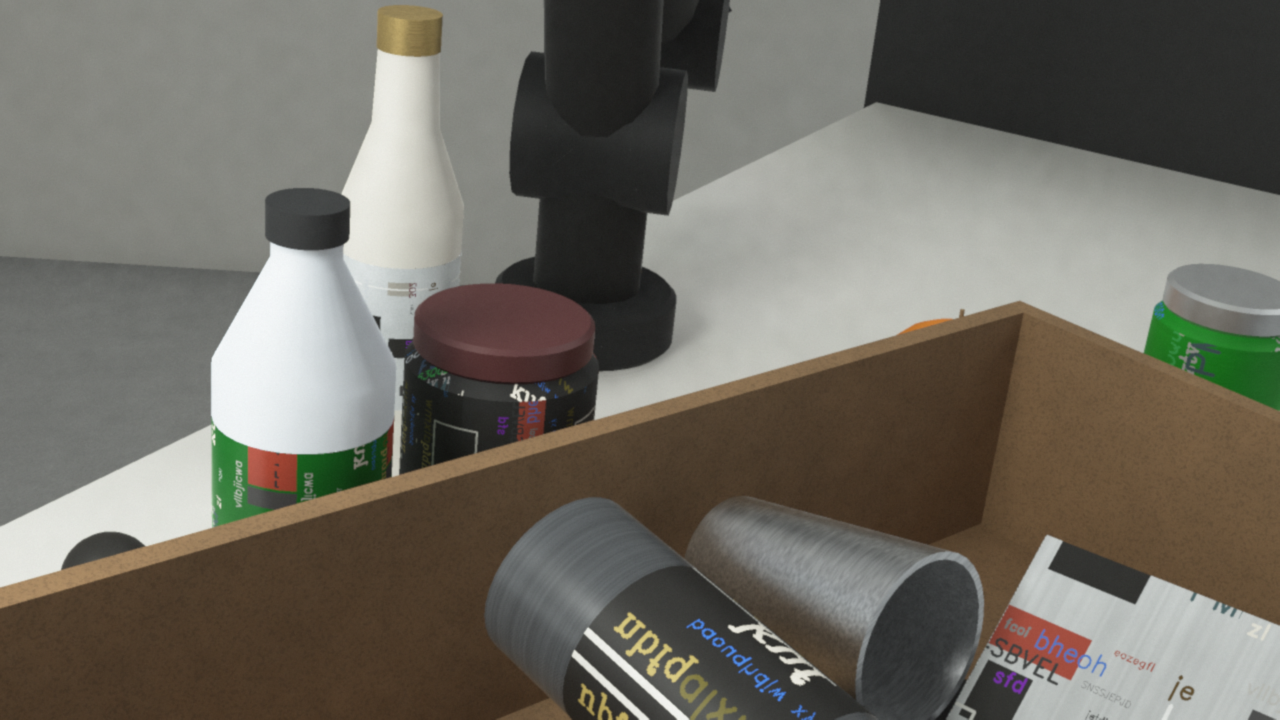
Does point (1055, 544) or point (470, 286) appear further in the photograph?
point (470, 286)

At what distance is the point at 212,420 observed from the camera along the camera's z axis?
2.074 feet

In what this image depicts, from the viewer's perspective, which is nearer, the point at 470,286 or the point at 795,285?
the point at 470,286

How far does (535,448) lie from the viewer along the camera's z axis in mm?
646

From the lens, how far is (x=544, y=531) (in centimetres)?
52.9

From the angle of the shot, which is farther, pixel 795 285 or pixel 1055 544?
pixel 795 285

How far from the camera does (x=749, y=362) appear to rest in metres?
1.043

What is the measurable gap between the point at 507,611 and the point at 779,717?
100mm

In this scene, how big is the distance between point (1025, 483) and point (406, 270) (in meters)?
0.321

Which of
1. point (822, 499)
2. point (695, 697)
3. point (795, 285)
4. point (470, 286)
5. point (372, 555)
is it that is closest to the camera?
point (695, 697)

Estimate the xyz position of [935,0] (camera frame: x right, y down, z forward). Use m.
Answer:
(0.275, -0.334, 1.591)

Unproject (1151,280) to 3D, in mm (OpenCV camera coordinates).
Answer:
(375, -58, 1254)

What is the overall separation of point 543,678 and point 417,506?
0.113 m

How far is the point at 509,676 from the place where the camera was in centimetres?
67.9

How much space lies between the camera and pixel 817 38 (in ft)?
10.077

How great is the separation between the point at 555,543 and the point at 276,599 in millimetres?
117

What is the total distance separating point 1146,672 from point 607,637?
0.213m

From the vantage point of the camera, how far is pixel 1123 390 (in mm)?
794

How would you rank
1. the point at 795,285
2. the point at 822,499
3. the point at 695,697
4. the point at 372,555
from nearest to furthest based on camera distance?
1. the point at 695,697
2. the point at 372,555
3. the point at 822,499
4. the point at 795,285

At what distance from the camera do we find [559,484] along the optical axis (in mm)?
657

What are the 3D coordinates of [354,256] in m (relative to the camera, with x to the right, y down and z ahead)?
(-0.137, -0.050, 0.819)

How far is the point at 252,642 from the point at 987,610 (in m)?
0.363

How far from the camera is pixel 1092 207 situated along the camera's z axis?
4.610ft
